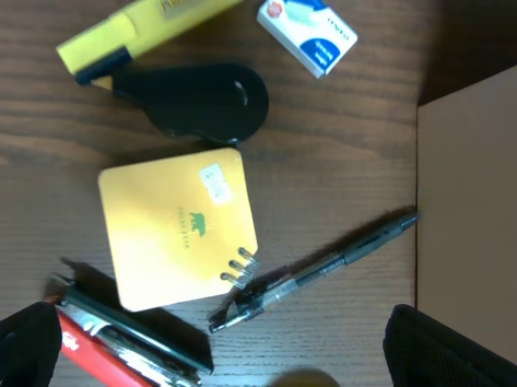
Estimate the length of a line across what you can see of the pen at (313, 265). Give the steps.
True span ≈ 14.0 cm
Opposite edges: (210, 323), (408, 213)
Apparent span = √((408 - 210)² + (323 - 213)²) = 227 px
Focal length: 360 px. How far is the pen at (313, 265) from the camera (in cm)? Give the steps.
Depth = focal length × true span / apparent span = 360 × 14.0 / 227 = 22.2 cm
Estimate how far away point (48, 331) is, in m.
0.09
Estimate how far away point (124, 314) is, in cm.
19.4
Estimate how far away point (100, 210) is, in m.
0.21
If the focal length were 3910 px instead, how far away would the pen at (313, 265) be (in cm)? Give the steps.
Depth = focal length × true span / apparent span = 3910 × 14.0 / 227 = 241.1 cm
